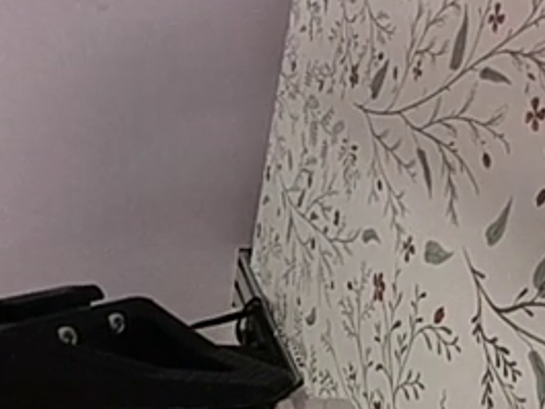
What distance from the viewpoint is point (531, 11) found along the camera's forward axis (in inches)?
11.21

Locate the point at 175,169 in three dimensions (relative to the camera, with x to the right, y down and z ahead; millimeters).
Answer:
(-109, -40, 791)

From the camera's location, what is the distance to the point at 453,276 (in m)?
0.336

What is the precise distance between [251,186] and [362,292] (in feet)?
1.232

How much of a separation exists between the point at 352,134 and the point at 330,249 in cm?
8.9

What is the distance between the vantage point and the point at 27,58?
0.721m

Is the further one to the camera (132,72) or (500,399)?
(132,72)

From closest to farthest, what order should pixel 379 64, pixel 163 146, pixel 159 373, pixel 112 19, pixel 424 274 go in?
1. pixel 159 373
2. pixel 424 274
3. pixel 379 64
4. pixel 112 19
5. pixel 163 146

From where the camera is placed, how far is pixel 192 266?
83.1cm

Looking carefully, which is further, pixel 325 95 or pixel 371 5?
pixel 325 95

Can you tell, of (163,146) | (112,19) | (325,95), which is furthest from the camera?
(163,146)

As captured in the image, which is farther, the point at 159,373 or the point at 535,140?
the point at 535,140

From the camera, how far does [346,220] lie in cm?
49.7

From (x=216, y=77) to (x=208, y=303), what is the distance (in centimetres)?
27.5

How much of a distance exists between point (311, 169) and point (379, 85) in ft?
0.480

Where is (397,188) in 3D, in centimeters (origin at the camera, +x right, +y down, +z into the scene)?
(7.4, -1.0, 41.2)

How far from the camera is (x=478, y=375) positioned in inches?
11.96

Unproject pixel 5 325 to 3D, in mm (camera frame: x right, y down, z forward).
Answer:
(-75, 33, 184)

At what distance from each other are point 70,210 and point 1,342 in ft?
2.054

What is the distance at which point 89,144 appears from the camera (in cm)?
76.3

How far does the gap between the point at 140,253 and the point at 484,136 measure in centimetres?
56.5

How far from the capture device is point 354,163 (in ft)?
1.607

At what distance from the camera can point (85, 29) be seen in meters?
0.724
